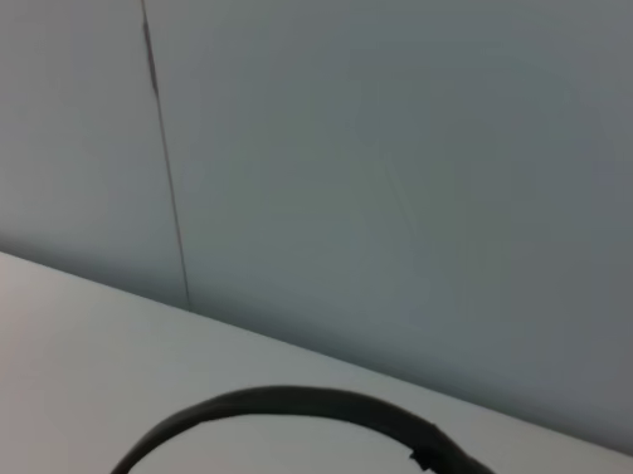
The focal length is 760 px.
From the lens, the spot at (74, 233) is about 64.4 centimetres away.
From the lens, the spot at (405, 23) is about 38.6 centimetres away.
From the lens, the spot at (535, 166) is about 36.9 centimetres away.
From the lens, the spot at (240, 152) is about 49.4 centimetres away.
